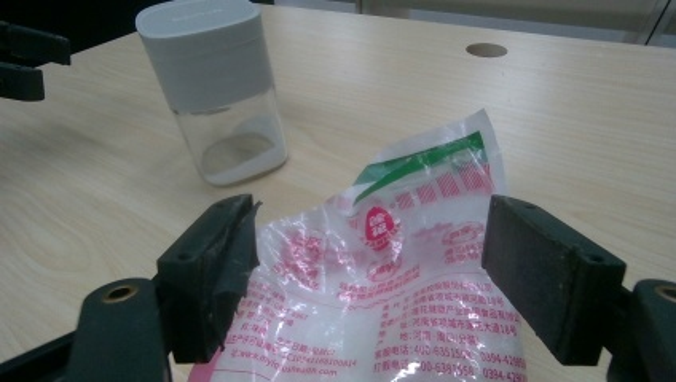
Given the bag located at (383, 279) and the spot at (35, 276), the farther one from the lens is the spot at (35, 276).
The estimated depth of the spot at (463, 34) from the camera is 48.3 centimetres.
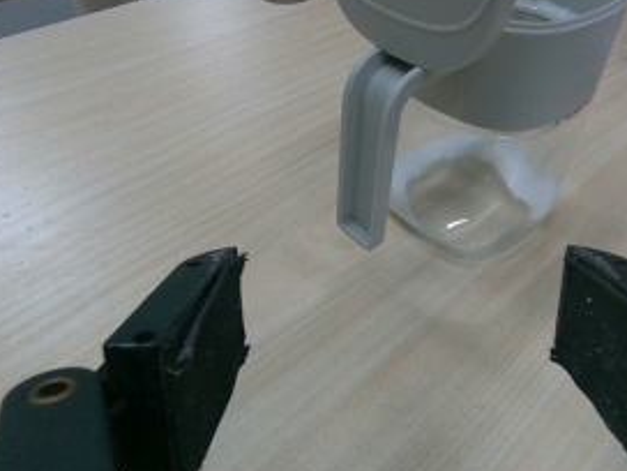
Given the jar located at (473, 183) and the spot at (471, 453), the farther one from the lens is the jar located at (473, 183).
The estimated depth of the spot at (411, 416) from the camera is 16.8 centimetres.
